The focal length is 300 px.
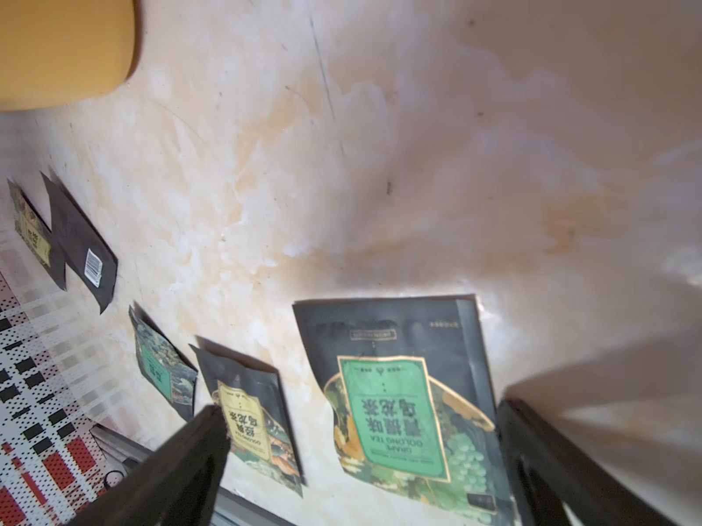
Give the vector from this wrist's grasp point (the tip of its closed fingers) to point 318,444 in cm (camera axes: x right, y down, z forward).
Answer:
(-2.1, 4.4, 6.9)

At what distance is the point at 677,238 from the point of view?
0.205ft

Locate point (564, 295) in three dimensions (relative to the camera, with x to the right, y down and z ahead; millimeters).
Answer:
(58, 8, 78)

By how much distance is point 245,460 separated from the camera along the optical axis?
0.220 meters

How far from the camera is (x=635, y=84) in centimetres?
5.9

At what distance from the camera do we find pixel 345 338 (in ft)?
0.415

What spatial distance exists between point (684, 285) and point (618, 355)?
0.022 meters

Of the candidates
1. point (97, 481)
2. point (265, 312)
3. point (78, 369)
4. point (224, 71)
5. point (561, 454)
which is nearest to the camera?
point (561, 454)

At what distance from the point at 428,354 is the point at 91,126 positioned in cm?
22.8

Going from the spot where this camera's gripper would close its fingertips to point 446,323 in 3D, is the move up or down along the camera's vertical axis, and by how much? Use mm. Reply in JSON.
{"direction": "up", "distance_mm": 31}

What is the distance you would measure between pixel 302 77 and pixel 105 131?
14.9 centimetres

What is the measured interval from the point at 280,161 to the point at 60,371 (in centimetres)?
65.7

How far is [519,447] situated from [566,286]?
0.050 metres

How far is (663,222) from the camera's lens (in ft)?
0.207

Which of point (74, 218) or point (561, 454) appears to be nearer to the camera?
point (561, 454)

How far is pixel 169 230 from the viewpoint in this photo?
6.87 inches

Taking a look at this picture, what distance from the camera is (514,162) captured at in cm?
7.4

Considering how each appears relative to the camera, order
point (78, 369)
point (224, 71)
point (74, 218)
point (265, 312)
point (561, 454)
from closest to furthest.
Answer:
point (561, 454), point (224, 71), point (265, 312), point (74, 218), point (78, 369)

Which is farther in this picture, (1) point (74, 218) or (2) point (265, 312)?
(1) point (74, 218)

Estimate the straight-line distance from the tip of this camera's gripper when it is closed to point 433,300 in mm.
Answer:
46

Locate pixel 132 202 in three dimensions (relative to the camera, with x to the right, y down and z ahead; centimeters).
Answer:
(-13.6, -3.5, 18.7)

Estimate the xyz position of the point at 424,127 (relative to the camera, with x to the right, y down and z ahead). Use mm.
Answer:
(21, -36, 83)

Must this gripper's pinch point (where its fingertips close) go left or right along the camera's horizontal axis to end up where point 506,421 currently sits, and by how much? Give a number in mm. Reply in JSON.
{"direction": "right", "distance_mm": 47}

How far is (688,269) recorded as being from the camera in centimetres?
6.3

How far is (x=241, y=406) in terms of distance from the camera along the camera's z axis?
0.630 ft

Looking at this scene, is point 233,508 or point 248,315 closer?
point 248,315

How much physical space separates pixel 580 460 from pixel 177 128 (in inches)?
7.30
